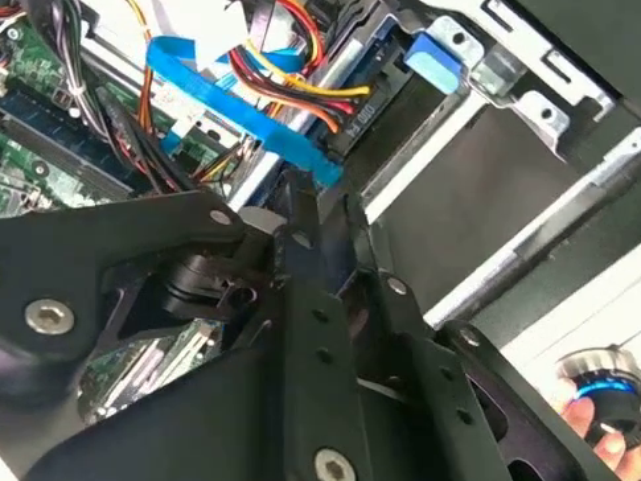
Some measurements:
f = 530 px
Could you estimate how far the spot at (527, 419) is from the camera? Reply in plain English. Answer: It's about 103 millimeters away.
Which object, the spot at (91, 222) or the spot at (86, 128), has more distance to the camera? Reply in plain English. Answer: It would be the spot at (86, 128).
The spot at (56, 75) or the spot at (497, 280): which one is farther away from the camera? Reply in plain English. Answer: The spot at (56, 75) is further away.
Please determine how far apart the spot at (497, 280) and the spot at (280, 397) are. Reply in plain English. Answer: Close to 128 millimeters.
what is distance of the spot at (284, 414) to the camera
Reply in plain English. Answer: Estimated at 67 millimeters.
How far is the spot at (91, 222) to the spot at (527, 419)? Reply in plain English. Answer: I'd say 89 millimeters.
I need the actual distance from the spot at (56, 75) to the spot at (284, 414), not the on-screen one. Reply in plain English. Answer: roughly 306 millimeters
